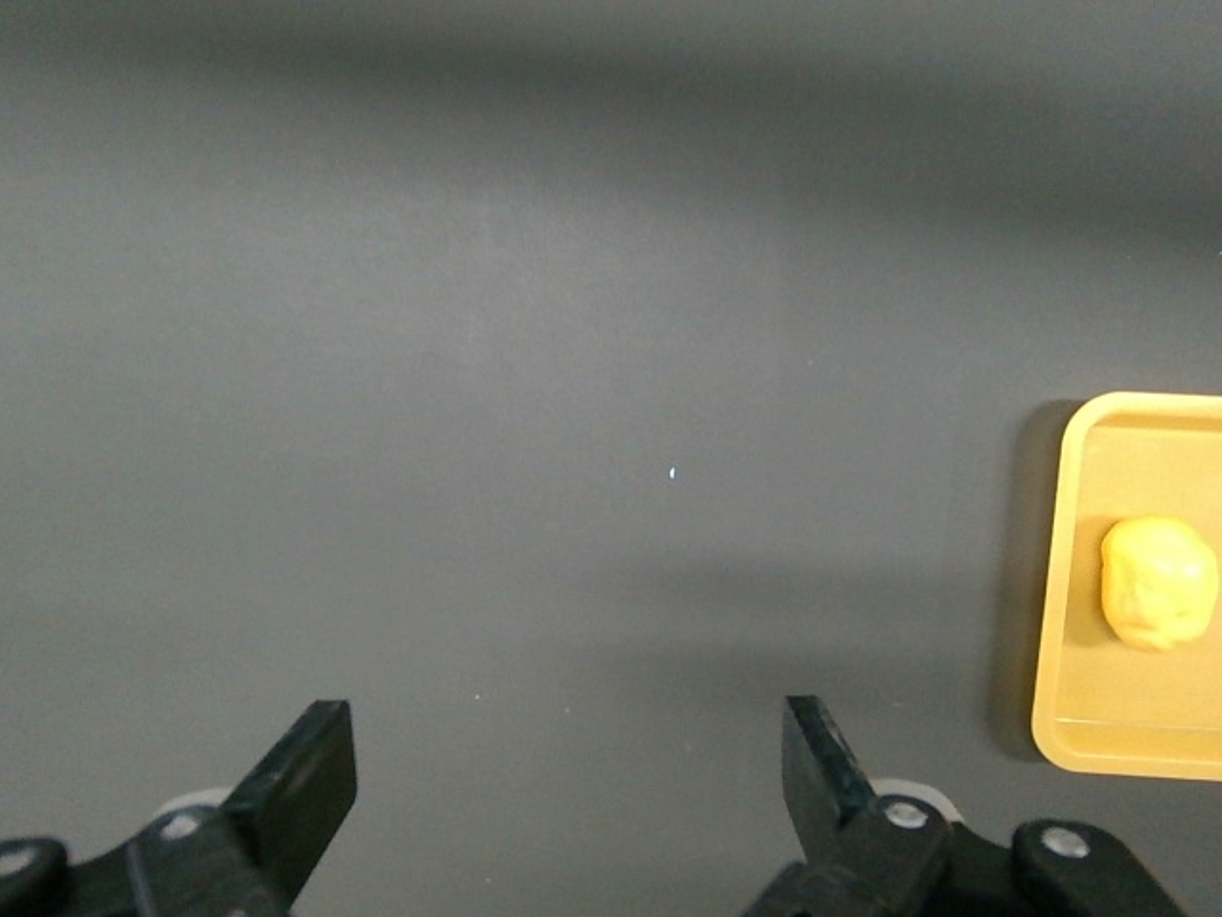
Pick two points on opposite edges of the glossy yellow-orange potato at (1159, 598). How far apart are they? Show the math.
Real size: about 8.8 cm
Endpoints: (1159, 516), (1159, 650)
Size in pixels = 650 - 516 = 134 px
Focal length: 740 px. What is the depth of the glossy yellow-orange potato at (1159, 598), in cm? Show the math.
Distance from the camera = focal length * real size / size in pixels = 740 * 8.8 / 134 = 48.6 cm
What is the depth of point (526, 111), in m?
0.508
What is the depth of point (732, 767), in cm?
54.8
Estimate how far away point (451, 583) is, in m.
0.541
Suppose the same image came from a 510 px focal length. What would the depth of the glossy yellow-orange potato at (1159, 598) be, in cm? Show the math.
Distance from the camera = focal length * real size / size in pixels = 510 * 8.8 / 134 = 33.5 cm
